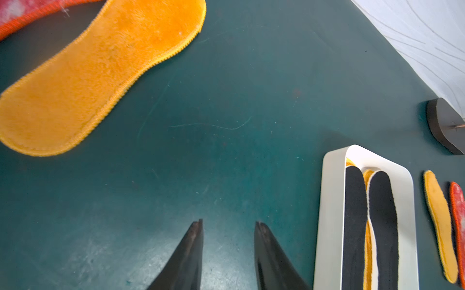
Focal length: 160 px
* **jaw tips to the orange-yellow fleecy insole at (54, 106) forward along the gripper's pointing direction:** 7.5 centimetres
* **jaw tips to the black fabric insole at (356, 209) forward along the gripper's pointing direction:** 11.0 centimetres
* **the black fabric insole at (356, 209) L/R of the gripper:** right
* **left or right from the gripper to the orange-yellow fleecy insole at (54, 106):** left
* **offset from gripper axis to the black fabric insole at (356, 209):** 18.6 centimetres right / 10.6 centimetres down
